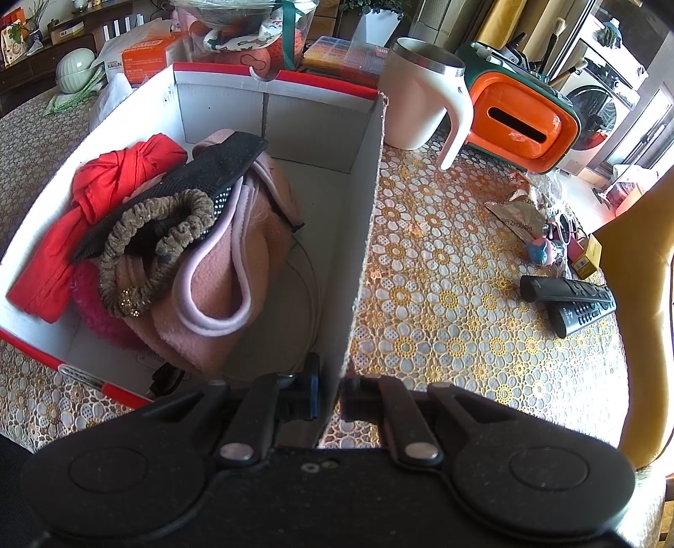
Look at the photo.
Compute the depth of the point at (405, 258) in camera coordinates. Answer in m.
0.289 meters
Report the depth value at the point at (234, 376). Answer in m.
0.212 meters
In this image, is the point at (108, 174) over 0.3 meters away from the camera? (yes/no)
No
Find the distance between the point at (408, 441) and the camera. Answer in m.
0.060 meters
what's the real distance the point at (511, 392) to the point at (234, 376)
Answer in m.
0.241 meters
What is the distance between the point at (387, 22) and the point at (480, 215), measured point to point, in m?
1.483 meters
